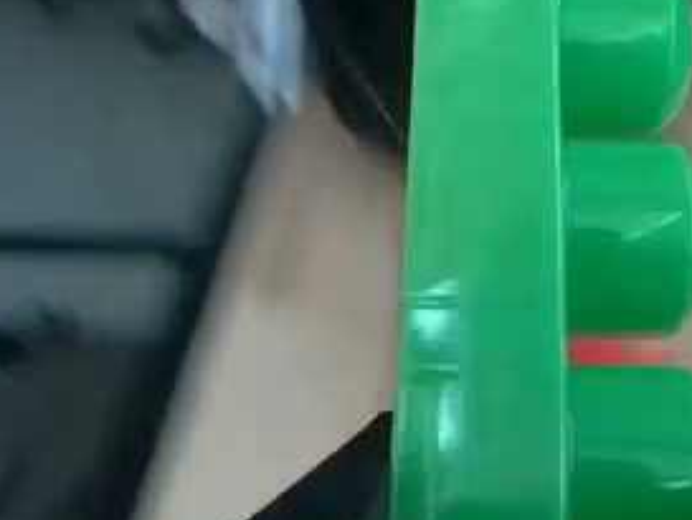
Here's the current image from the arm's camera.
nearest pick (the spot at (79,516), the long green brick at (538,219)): The long green brick at (538,219).
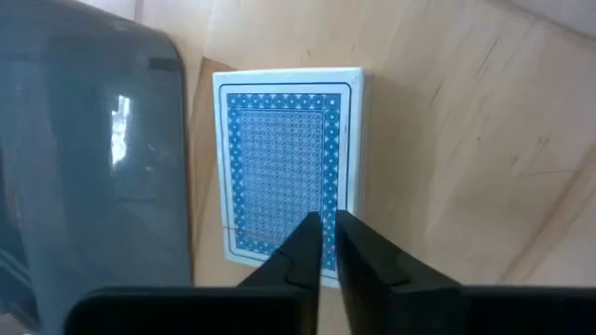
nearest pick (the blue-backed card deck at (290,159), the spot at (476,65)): The spot at (476,65).
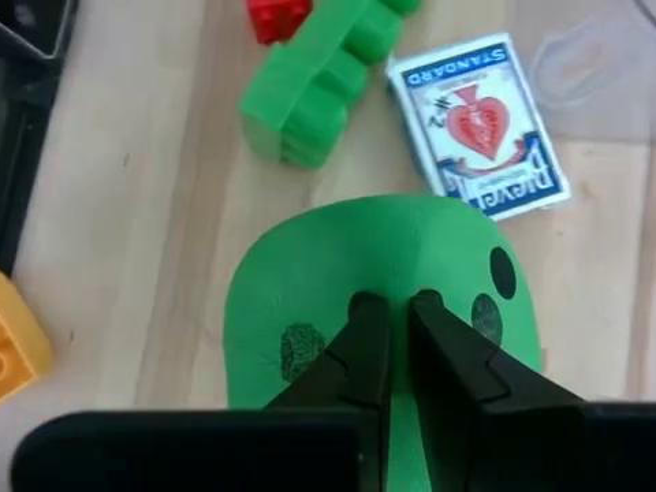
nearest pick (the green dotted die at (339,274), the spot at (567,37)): The green dotted die at (339,274).
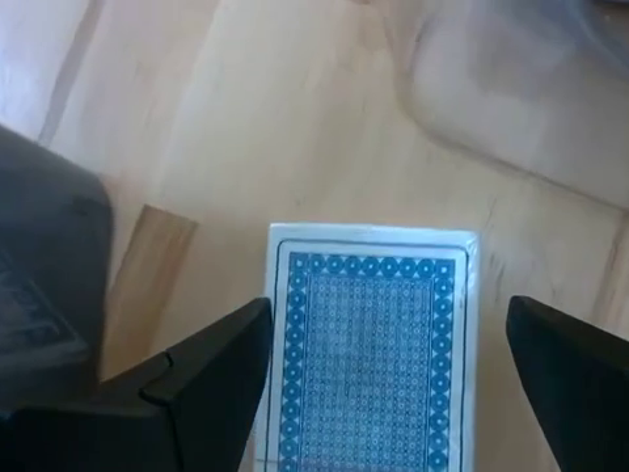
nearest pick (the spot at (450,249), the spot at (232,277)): The spot at (450,249).
